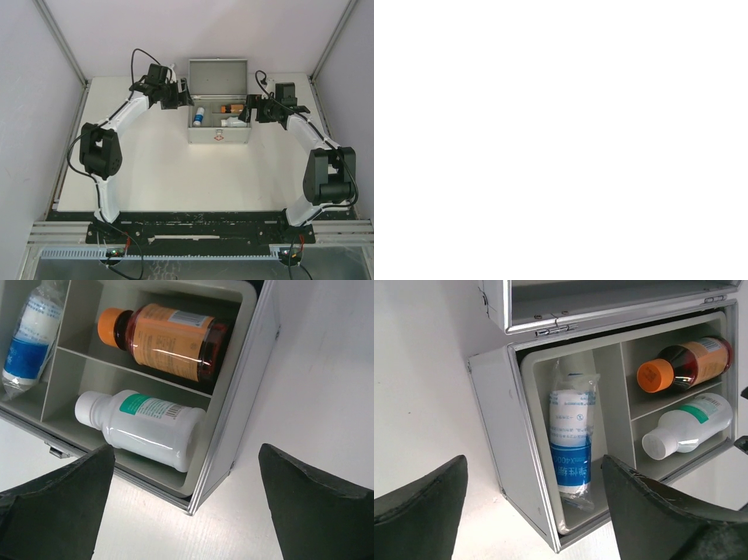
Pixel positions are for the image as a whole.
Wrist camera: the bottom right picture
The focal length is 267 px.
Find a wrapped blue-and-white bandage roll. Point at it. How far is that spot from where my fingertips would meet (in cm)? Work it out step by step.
Where the fingertips would meet: pixel (534, 460), depth ≈ 14.9 cm
Wrapped blue-and-white bandage roll: pixel (572, 434), depth ≈ 20.5 cm
Forward = object depth − fingertip depth = 20.5 − 14.9 = 5.6 cm
Right of the fingertips ≈ 2.8 cm
Down from the fingertips ≈ -1.4 cm
Distance = √(forward² + right² + down²) = √(5.6² + 2.8² + (-1.4)²) = 6.4 cm
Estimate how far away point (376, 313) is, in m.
0.221
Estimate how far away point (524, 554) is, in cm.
33.2
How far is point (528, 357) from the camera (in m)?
0.175
